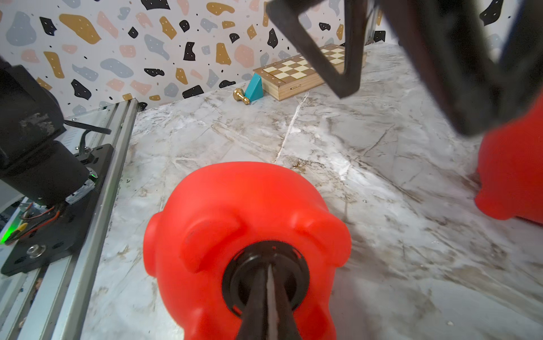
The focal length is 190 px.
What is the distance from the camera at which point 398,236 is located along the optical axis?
177 mm

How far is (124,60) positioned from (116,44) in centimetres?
3.2

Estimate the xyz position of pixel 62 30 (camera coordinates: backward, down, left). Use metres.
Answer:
(-0.393, -0.267, 0.424)

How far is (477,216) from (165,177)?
36.2 cm

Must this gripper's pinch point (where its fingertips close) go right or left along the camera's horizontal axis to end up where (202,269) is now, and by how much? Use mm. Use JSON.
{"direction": "left", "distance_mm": 30}

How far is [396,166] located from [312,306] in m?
0.204

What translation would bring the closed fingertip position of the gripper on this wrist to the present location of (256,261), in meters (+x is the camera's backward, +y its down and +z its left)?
(0.010, -0.012, 0.005)

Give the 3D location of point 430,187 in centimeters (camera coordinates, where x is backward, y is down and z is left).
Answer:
(-20.9, 1.9, -17.9)

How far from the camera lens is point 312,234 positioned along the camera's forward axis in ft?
0.299

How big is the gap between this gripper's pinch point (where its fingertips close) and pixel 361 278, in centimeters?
10.6

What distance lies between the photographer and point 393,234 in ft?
0.589

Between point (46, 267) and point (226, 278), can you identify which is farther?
point (46, 267)

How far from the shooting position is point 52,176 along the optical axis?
22.7 centimetres

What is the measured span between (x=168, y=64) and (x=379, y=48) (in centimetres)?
57.4

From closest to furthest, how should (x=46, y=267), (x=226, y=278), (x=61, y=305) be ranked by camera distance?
(x=226, y=278) → (x=61, y=305) → (x=46, y=267)

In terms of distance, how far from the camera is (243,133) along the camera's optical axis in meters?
0.327

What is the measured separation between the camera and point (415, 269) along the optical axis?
0.158 meters

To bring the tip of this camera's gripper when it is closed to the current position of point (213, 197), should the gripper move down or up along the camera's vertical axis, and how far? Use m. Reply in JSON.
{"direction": "up", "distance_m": 0.038}

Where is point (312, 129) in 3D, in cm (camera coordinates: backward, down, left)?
(-30.9, -5.9, -7.2)

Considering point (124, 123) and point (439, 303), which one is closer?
point (439, 303)

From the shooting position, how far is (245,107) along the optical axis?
392 millimetres

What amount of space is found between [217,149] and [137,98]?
363 millimetres

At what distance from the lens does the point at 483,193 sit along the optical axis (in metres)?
0.182

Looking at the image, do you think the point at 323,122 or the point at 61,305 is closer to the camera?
the point at 61,305

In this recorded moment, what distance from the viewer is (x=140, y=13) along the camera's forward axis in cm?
42.0

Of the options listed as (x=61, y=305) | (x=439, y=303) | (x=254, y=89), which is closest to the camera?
(x=439, y=303)

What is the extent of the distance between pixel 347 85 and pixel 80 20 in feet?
1.857
